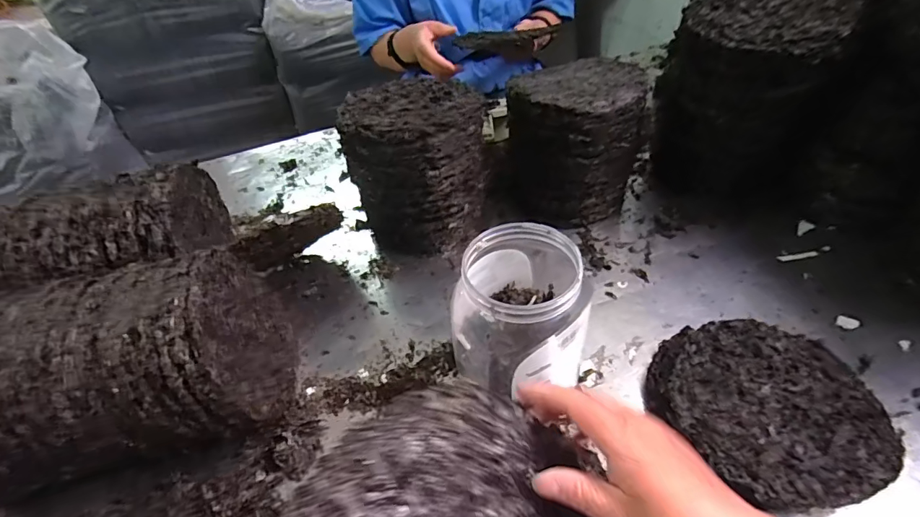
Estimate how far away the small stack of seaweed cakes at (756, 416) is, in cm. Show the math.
Opposite edges: (685, 327), (869, 498)
Physical size ≈ 27.0 cm
Apparent size = sqrt((869 - 685)^2 + (498 - 327)^2) = 251 px
Focal length ≈ 450 px
Depth = focal length * physical size / apparent size = 450 * 27.0 / 251 = 48.4 cm
